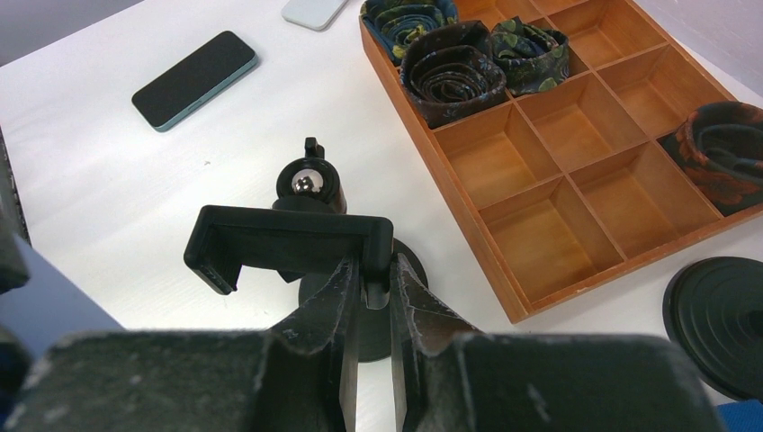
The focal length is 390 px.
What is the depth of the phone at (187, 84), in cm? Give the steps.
Actual size ≈ 14.4 cm
Edge pixels: (144, 116), (245, 43)
Apparent size = sqrt((245 - 144)^2 + (116 - 43)^2) = 125 px
Depth = focal length * actual size / apparent size = 390 * 14.4 / 125 = 44.9 cm
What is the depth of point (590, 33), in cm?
43.5
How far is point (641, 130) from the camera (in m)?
0.333
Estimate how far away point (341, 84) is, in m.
0.443
